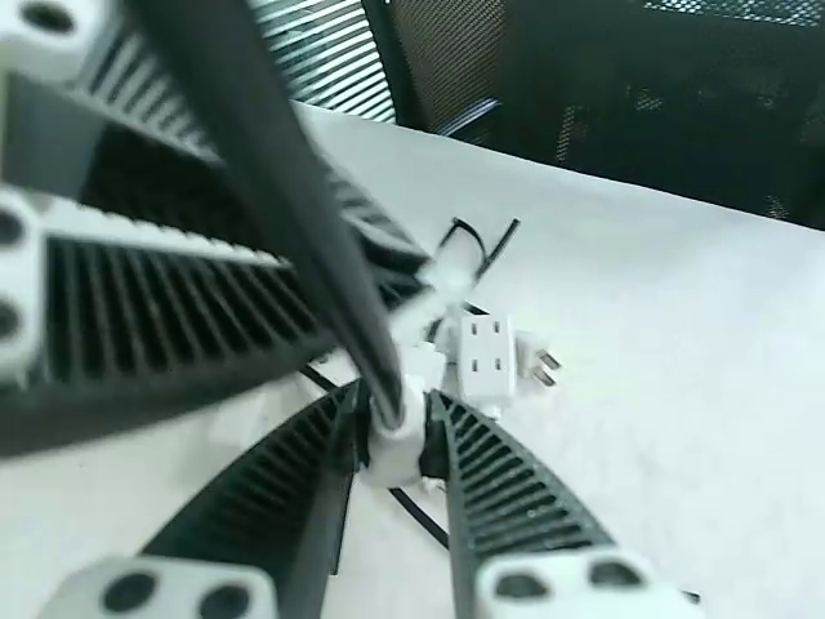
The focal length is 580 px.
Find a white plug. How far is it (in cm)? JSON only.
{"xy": [485, 335], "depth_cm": 35.1}
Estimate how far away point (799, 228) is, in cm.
41.9
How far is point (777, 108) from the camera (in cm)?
47.5
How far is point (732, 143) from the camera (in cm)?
51.0
